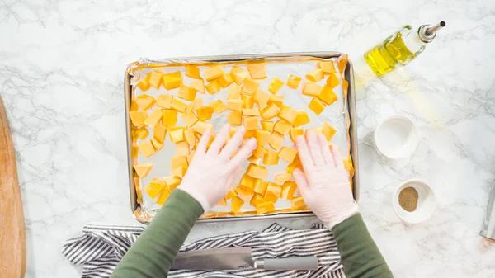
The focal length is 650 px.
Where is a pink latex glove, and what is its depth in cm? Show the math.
Pixel: (323, 181)
Edge pixels: (308, 131), (339, 223)
Apparent size = sqrt((339 - 308)^2 + (223 - 131)^2) = 97 px
True size: about 18.8 cm
Distance = focal length * true size / apparent size = 650 * 18.8 / 97 = 126.0 cm
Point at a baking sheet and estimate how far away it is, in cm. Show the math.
Pixel: (219, 120)
Edge pixels: (130, 144), (351, 91)
Apparent size = sqrt((351 - 130)^2 + (144 - 91)^2) = 227 px
True size: about 45.1 cm
Distance = focal length * true size / apparent size = 650 * 45.1 / 227 = 129.1 cm
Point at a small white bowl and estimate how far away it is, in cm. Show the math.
Pixel: (397, 137)
Edge pixels: (374, 139), (418, 135)
Apparent size = sqrt((418 - 374)^2 + (139 - 135)^2) = 44 px
True size: about 8.9 cm
Distance = focal length * true size / apparent size = 650 * 8.9 / 44 = 131.5 cm
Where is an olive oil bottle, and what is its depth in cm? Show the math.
Pixel: (400, 48)
Edge pixels: (370, 66), (445, 22)
Apparent size = sqrt((445 - 370)^2 + (66 - 22)^2) = 87 px
True size: about 16.9 cm
Distance = focal length * true size / apparent size = 650 * 16.9 / 87 = 126.3 cm
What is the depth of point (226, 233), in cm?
134.5
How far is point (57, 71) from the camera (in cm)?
135.9
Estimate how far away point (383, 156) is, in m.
1.359
